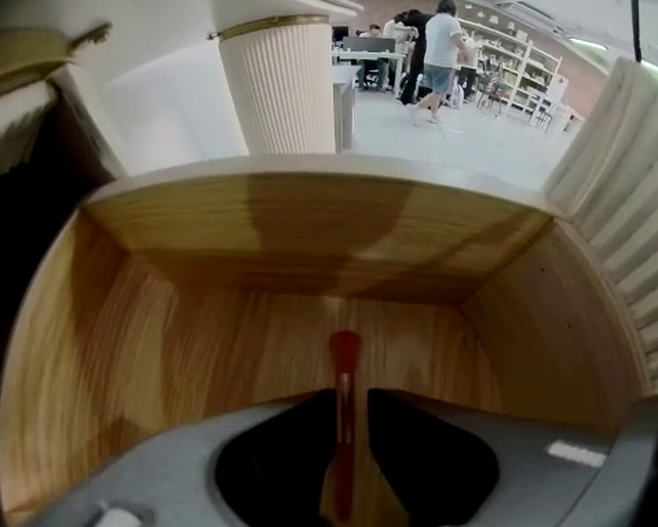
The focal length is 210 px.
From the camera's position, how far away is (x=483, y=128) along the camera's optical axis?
92.18 inches

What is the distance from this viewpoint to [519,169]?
1.78 metres

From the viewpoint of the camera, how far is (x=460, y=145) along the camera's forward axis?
1988 millimetres

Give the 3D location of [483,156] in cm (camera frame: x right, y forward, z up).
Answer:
(169.5, 187.8, 127.5)

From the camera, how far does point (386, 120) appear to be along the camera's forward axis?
7.599ft

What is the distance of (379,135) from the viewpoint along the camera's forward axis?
206.9 centimetres

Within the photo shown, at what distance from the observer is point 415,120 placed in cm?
234.2

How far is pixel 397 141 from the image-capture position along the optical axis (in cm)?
199.5

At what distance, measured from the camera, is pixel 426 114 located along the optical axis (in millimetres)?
2482

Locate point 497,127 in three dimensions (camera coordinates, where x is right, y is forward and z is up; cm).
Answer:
(260.0, 245.1, 230.5)
